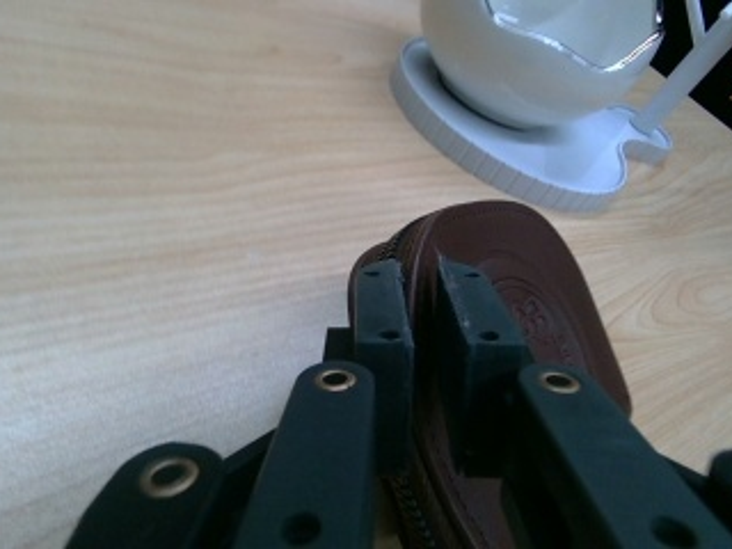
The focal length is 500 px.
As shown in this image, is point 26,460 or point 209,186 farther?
point 209,186

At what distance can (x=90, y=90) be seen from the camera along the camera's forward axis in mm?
204

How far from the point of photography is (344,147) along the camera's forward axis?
24.6 centimetres

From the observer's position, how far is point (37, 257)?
0.148 metres

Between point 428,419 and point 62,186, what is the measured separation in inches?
5.84

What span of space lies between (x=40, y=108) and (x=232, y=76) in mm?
92

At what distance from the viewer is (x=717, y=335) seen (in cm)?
26.4

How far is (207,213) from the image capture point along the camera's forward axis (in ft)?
0.606

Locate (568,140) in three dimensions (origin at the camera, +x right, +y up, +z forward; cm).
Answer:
(13.4, 8.9, 32.7)

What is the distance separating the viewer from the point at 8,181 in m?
0.161

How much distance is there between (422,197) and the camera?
0.800 feet

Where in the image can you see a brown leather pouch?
[524, 284]

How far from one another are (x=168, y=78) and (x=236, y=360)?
149 millimetres

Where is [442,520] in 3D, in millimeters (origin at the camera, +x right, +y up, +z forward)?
(14, -44, 89)

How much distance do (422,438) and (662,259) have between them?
0.267 meters

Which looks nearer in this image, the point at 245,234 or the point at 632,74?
the point at 245,234

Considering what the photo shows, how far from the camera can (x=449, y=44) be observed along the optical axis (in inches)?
10.60

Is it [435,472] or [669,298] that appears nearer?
[435,472]
